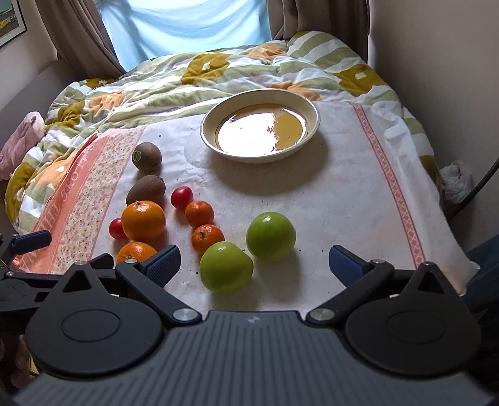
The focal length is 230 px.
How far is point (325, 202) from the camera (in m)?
0.294
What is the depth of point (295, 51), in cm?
103.0
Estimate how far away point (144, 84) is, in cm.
102.3
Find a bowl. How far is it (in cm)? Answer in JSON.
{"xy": [300, 105], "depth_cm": 40.0}
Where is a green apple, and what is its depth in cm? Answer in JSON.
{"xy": [226, 268], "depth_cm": 21.5}
